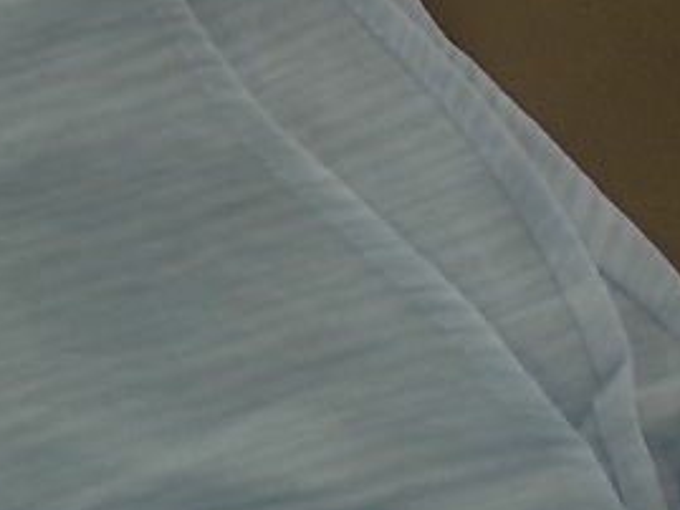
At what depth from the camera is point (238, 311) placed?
0.890ft

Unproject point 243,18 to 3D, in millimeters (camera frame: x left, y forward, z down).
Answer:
(21, 260, -53)

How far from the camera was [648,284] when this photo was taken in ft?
0.886

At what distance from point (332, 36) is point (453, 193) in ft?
0.145

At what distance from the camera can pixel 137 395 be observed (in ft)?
0.897

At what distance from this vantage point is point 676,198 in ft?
0.886

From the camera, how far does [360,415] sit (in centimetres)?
27.5

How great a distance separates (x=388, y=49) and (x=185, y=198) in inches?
2.21

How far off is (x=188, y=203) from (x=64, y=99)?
0.122ft

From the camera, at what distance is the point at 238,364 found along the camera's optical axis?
0.273 metres

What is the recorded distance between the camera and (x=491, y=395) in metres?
0.274

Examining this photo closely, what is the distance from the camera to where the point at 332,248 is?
0.269 metres

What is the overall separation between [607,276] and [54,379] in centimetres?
12.8

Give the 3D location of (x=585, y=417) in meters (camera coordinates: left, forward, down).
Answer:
(-0.054, 0.273, 0.036)

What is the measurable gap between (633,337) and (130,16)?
0.133m

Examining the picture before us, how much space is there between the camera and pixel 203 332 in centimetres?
27.2

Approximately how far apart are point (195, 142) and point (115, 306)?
43 millimetres

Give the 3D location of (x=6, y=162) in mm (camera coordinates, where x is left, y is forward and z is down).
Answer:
(77, 262, -21)
